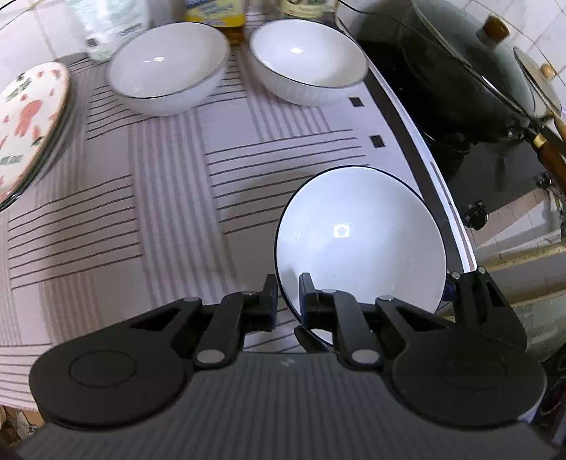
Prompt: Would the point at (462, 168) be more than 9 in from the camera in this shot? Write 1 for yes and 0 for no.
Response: 1

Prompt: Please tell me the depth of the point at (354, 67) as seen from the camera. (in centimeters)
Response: 23.4 cm

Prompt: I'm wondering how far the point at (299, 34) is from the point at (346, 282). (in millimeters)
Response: 258 mm

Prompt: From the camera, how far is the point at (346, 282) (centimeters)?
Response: 18.0 cm

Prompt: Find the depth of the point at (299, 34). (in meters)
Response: 0.240 m

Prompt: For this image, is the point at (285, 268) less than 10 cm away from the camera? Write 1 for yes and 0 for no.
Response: 0

